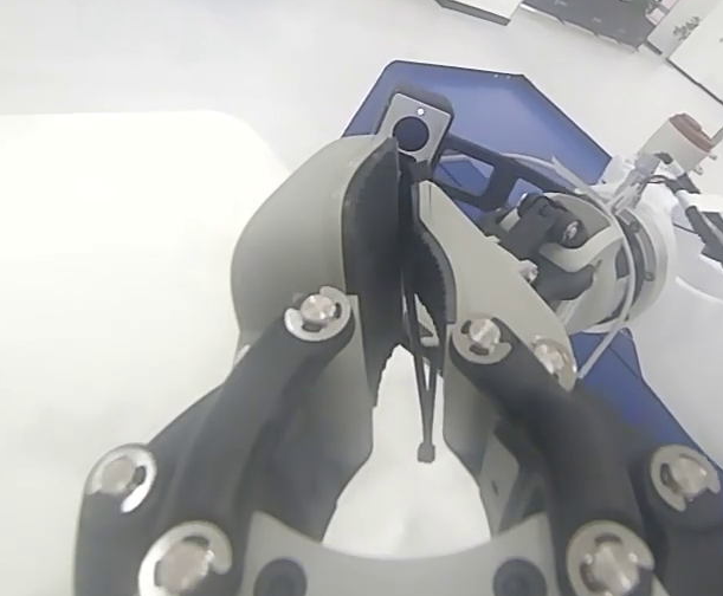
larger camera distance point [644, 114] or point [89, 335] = point [644, 114]
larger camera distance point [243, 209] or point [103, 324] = point [243, 209]
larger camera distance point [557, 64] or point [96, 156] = point [557, 64]
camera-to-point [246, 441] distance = 78 millimeters
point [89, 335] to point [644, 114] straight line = 5227 millimeters
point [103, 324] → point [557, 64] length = 5080 millimeters
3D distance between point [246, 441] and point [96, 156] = 543 millimeters
